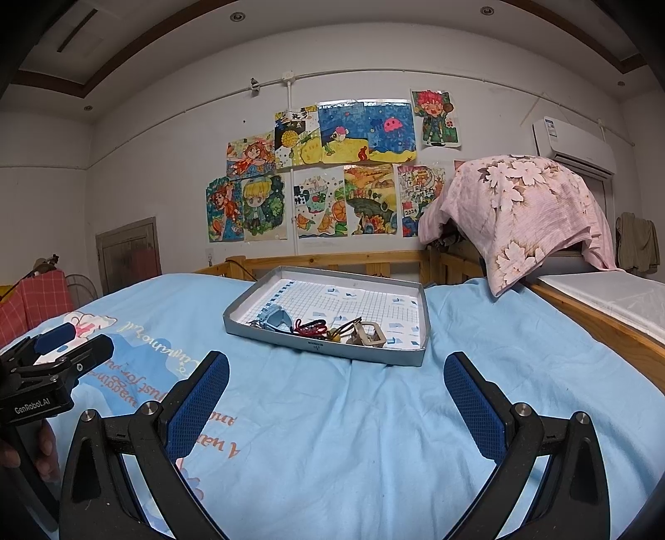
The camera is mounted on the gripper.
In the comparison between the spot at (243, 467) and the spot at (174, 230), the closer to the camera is the spot at (243, 467).
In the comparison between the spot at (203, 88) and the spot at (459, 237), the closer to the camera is the spot at (459, 237).
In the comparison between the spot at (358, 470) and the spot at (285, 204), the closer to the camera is the spot at (358, 470).
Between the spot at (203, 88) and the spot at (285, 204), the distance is 1075 mm.
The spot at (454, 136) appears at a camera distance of 1104 mm.
